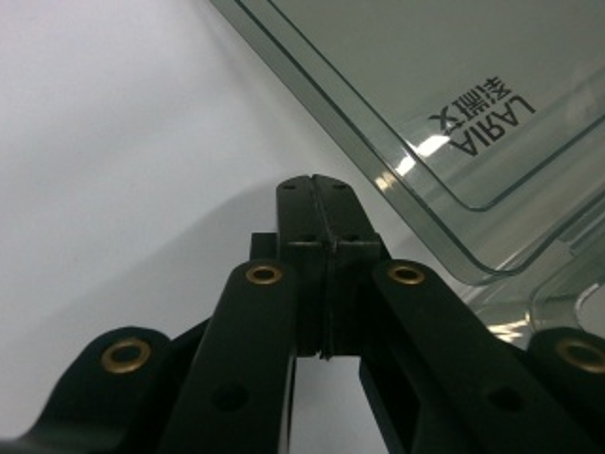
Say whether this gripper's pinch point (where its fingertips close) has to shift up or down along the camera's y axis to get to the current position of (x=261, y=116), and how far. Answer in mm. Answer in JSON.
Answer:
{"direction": "up", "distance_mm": 38}

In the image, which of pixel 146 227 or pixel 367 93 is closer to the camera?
pixel 146 227

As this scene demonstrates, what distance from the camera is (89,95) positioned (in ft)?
0.352

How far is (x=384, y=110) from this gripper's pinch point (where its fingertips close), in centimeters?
4.7

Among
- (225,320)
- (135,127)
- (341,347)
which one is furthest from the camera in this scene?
(135,127)

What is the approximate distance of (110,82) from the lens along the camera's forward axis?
0.109 meters

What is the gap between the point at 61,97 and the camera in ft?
0.347

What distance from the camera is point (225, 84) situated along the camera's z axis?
0.380 ft

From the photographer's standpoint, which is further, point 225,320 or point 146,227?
point 146,227

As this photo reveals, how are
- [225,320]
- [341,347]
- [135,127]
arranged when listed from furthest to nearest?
[135,127] > [341,347] > [225,320]

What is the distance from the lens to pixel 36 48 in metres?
0.108

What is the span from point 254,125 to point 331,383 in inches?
2.79

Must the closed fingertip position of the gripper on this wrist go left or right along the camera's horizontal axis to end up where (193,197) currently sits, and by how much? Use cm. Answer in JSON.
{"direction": "left", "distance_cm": 3.3}

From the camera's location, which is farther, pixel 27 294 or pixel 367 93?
pixel 367 93

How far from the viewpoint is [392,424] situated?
0.233ft

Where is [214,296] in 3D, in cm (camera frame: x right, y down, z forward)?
(-2.2, 1.7, 10.2)

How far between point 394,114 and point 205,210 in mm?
63

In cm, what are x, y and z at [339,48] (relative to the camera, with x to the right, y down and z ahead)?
(1.1, -5.4, 12.3)

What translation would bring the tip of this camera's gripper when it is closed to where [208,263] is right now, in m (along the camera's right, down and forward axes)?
(-0.028, 0.003, -0.010)

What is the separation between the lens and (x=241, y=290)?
0.073 m

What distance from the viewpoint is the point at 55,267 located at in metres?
0.096

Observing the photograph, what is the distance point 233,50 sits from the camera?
0.389 feet

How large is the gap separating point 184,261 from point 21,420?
0.050 metres

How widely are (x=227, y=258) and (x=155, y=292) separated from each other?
0.020 meters

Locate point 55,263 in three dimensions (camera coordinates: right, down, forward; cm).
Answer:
(-6.0, 0.9, 9.6)

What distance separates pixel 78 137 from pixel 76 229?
2.5cm

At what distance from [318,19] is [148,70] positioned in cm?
5.3
